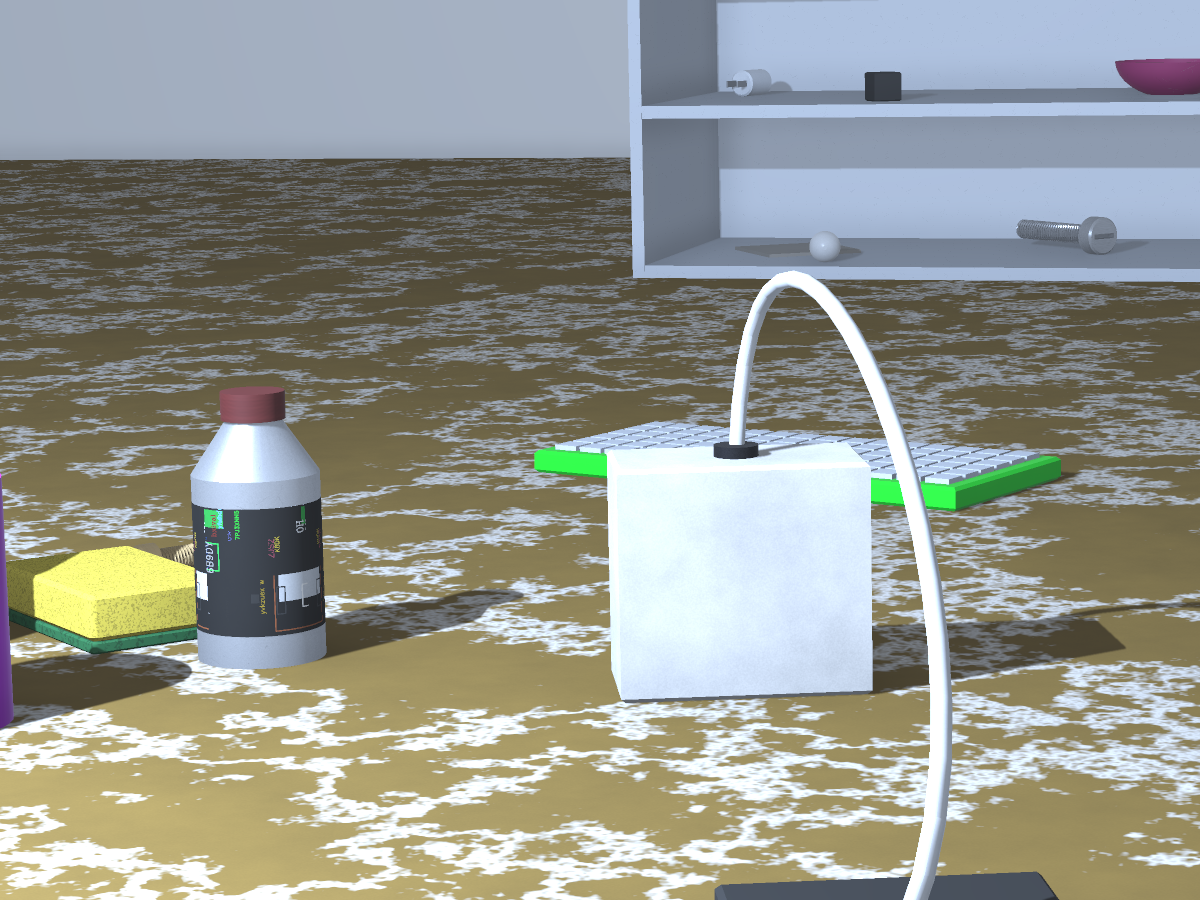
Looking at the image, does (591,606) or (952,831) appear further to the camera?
(591,606)

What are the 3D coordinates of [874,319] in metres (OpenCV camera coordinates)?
(0.241, -0.114, 2.760)

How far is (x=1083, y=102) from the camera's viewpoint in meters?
3.01

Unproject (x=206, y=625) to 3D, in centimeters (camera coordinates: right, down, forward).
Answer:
(-18.1, 8.1, 144.9)

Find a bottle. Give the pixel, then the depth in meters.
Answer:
(257, 539), 1.431 meters

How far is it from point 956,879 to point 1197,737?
318mm

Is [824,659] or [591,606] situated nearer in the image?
[824,659]

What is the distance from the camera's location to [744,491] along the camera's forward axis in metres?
1.35

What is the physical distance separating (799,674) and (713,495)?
0.09 m

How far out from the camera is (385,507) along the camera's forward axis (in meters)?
1.86

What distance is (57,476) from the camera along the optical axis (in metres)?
2.00

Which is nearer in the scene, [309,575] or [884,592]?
[309,575]

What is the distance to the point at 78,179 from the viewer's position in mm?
4839

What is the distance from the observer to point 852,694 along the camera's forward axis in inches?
53.76

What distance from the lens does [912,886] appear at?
37.07 inches

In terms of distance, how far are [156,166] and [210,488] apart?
3751mm

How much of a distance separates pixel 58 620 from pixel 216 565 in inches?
4.40

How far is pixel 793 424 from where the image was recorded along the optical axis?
2.15m
